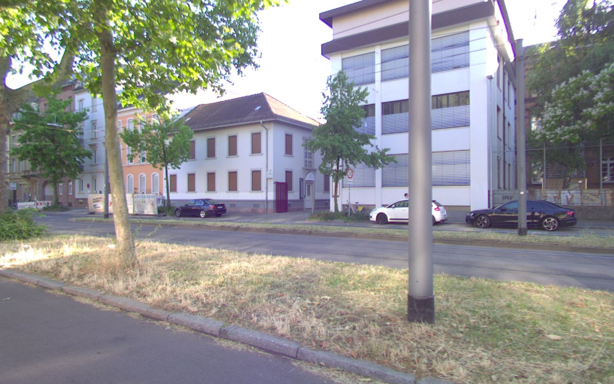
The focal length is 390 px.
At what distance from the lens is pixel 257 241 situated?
14.2 m

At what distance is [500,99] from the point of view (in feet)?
101

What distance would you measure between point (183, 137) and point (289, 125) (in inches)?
372

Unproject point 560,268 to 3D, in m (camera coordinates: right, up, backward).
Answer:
(5.34, -1.56, -8.54)

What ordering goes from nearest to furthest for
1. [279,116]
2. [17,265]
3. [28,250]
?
[17,265] < [28,250] < [279,116]

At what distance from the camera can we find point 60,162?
45920 mm

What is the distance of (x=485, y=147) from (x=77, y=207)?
49.0m

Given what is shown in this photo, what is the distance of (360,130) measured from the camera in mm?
29487

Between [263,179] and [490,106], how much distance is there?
18.3 metres

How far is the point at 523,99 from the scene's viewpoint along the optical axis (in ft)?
42.3

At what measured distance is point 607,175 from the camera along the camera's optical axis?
4244cm

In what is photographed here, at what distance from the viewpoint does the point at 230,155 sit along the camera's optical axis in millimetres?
36218

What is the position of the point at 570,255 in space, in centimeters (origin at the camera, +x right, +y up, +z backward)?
(678, -158, -1044)

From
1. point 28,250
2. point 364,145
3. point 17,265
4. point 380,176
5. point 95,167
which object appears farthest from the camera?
point 95,167

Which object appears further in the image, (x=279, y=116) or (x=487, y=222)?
(x=279, y=116)

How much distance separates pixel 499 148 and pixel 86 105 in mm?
48029

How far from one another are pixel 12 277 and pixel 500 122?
32713mm

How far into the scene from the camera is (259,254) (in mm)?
10620

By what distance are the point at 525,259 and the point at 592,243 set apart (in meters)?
3.12

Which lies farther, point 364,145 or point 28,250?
point 364,145

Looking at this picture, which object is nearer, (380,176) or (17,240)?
(17,240)

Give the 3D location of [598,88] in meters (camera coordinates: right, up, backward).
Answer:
(14.42, 5.00, -20.04)

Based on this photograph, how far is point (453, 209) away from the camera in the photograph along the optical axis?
85.6ft
